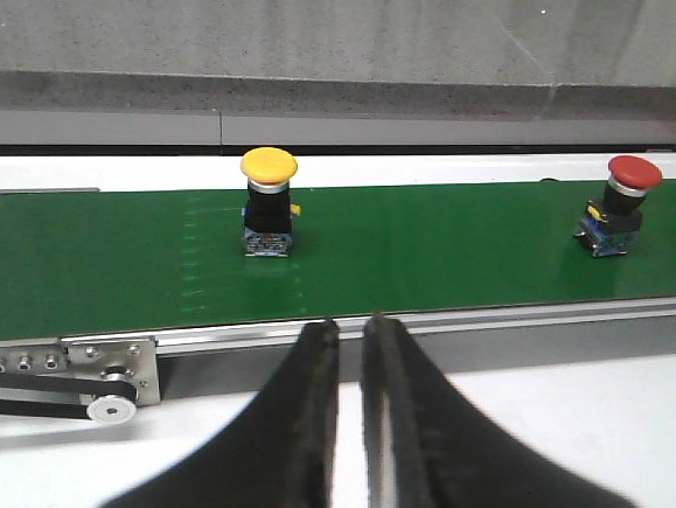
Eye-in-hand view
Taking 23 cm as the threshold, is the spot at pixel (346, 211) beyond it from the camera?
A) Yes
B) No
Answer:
A)
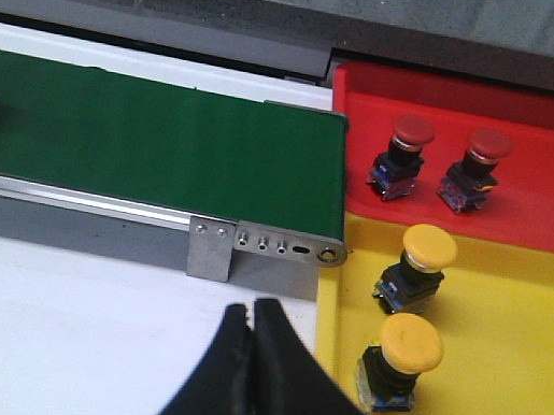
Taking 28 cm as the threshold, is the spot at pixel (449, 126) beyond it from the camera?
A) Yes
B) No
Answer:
A)
